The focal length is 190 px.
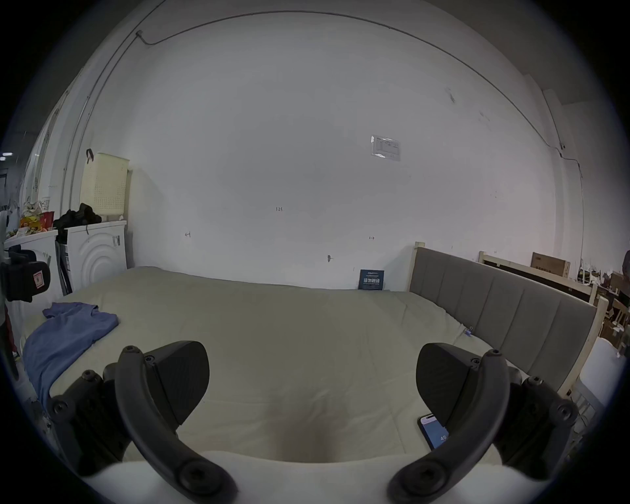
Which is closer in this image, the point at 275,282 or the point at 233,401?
the point at 233,401

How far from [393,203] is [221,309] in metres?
1.177

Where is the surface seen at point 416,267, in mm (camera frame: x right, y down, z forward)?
(669, 97, 1113)

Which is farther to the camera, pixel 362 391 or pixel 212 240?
pixel 212 240

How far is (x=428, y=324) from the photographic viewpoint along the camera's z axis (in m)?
0.673

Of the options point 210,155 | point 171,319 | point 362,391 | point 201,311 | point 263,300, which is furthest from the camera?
point 210,155

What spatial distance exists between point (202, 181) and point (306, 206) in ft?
2.391

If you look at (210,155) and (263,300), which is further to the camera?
(210,155)

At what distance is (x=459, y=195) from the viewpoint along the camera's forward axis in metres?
1.177

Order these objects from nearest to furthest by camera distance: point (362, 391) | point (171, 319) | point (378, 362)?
1. point (362, 391)
2. point (378, 362)
3. point (171, 319)

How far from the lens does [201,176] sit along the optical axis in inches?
40.79

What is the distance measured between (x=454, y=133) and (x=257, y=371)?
6.640ft

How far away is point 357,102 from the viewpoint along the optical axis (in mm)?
1019

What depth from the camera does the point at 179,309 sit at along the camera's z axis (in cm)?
62.4

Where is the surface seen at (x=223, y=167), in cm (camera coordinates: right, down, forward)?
(-59.5, -55.3, 104.0)

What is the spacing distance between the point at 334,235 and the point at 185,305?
3.004 feet

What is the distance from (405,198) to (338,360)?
3.622 feet

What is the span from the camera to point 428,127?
1073mm

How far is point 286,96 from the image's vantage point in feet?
3.222

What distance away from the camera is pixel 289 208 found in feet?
3.659

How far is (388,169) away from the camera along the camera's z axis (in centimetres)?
111.7

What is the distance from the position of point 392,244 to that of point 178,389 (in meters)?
1.294

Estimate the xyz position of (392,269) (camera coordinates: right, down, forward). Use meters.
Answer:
(0.539, 0.119, 1.226)
